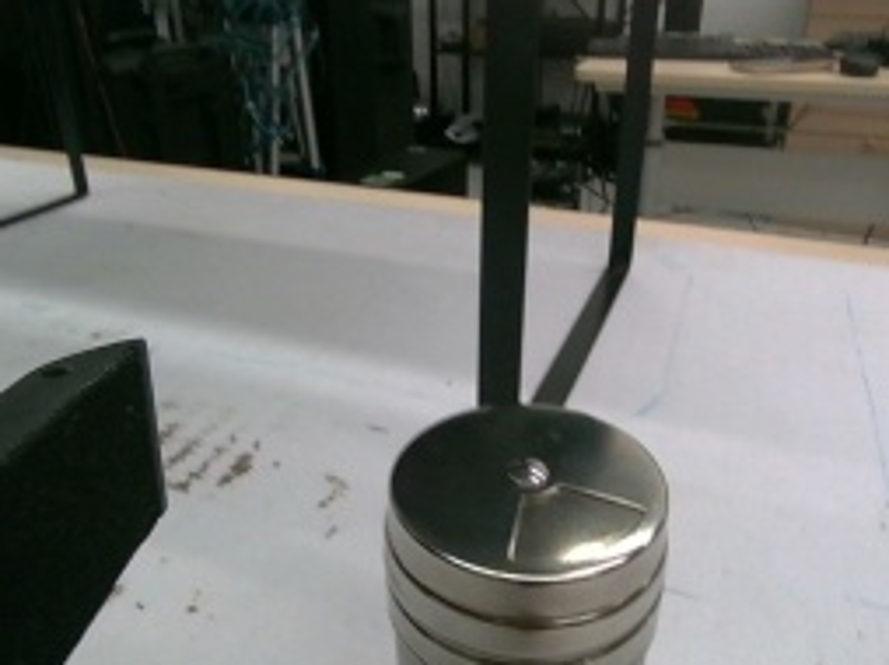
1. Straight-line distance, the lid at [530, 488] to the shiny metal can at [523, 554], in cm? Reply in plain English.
They're about 1.2 cm apart.
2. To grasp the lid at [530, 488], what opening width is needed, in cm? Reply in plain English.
About 3.7 cm.
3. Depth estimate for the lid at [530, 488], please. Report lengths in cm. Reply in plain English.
10.7 cm or so.
